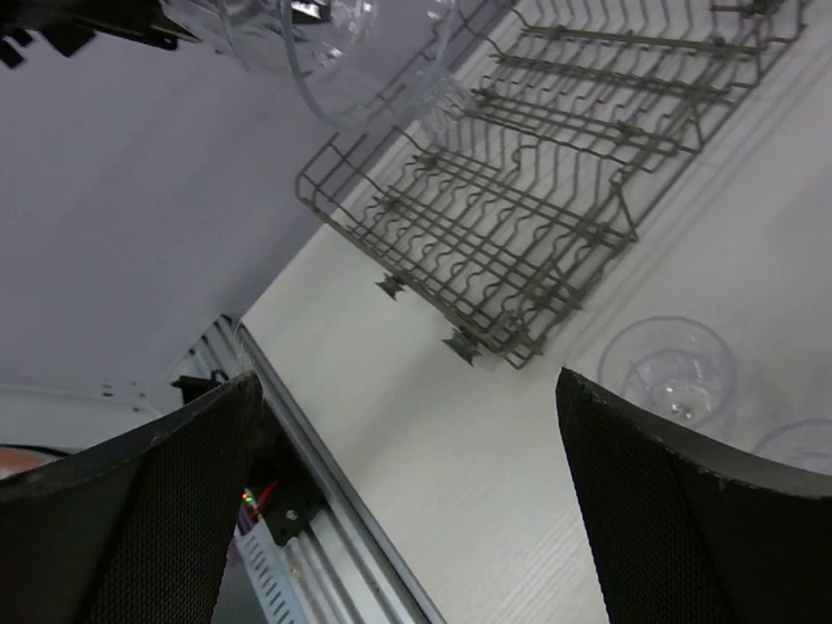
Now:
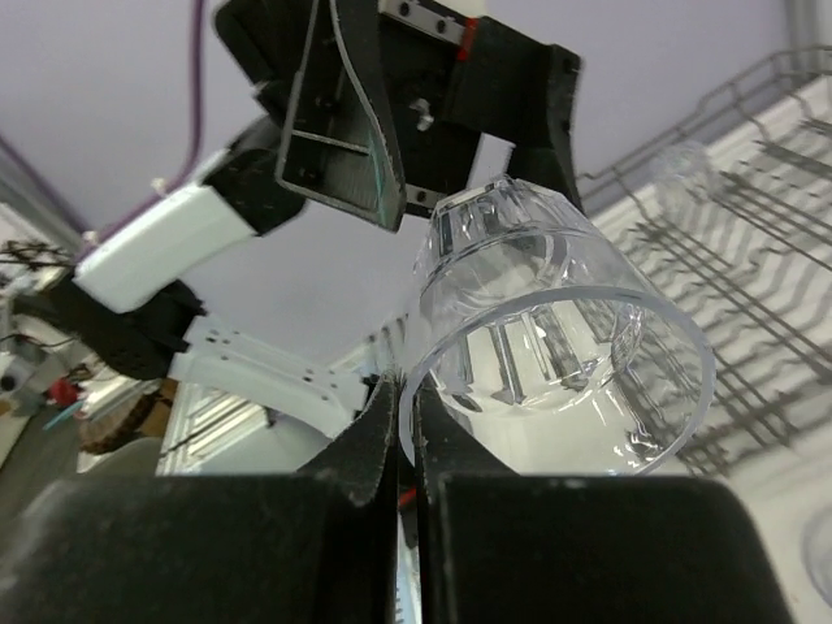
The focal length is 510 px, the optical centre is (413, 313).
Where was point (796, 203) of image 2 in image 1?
[535, 100]
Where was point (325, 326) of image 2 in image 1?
[133, 356]
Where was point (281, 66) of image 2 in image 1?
out of view
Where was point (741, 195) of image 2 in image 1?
[492, 106]
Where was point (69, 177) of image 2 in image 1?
out of view
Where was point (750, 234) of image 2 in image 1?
[507, 137]
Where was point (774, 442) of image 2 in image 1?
[569, 309]
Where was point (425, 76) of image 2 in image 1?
out of view
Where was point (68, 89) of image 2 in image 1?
out of view
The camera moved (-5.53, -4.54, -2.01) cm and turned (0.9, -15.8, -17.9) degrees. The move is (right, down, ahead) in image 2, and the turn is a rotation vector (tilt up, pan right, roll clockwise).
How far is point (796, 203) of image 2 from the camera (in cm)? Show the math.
Match in image 1: (535, 100)
Lens distortion: small
Without the rotation = (535, 100) rotated by (-0.9, 15.8, 17.9) degrees = (765, 159)
Disparity in y = 159 - 203 = -44 px
Pixels from centre = 159 - 313 = -154 px
Depth = (focal length · move down - pixels from centre · move ahead) / disparity = (510 · (-4.54) - (-154) · (-2.01)) / (-44) = (-2315.4 - 309.54) / (-44) = -2624.94 / (-44) = 59.7 cm
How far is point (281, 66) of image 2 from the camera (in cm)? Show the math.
Match in image 1: out of view, so can't triangulate
Depth ≈ 29.0 cm
